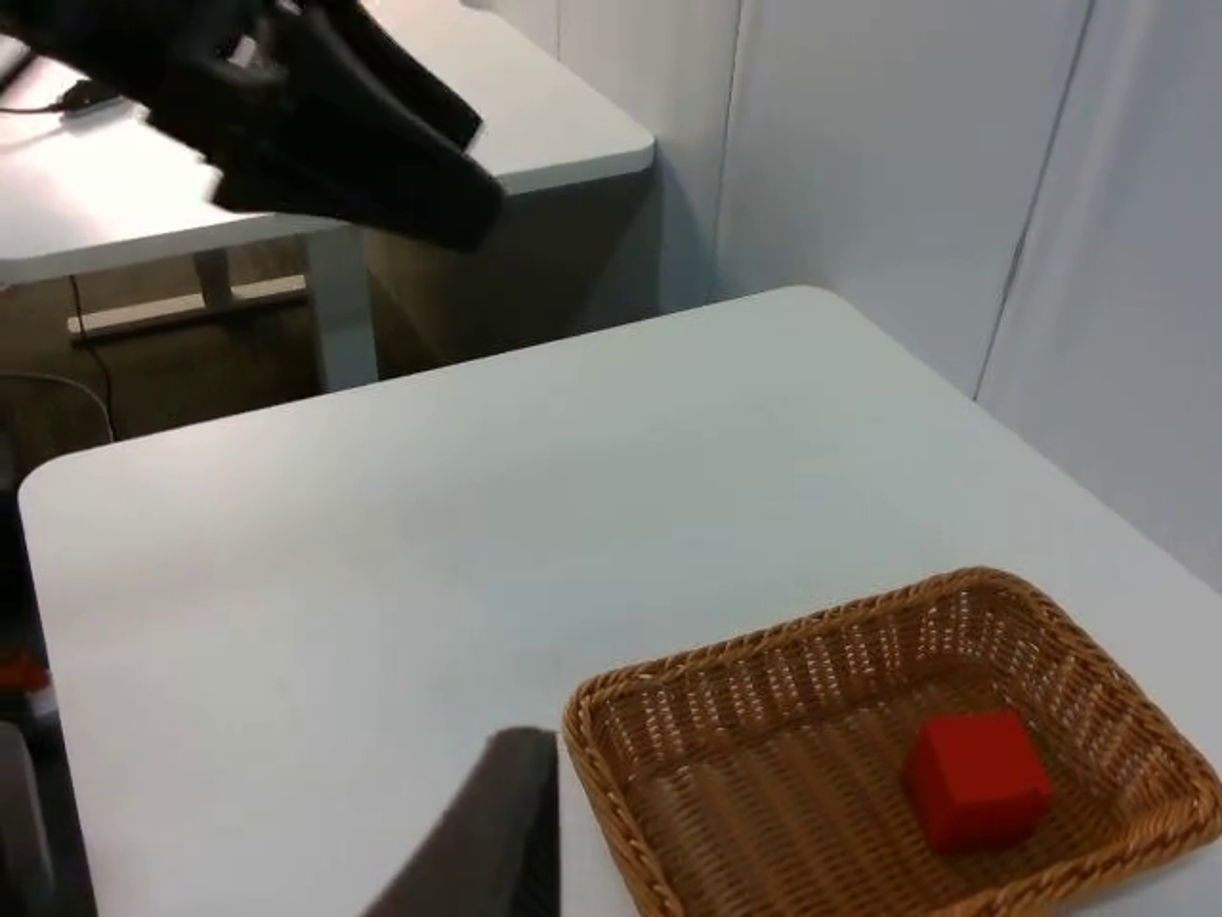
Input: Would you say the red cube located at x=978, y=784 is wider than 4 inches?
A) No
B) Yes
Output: A
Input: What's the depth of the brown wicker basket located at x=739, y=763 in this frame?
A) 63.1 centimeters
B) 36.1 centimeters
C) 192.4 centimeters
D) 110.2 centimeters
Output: A
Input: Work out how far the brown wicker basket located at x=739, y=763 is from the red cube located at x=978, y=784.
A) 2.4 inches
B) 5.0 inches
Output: B
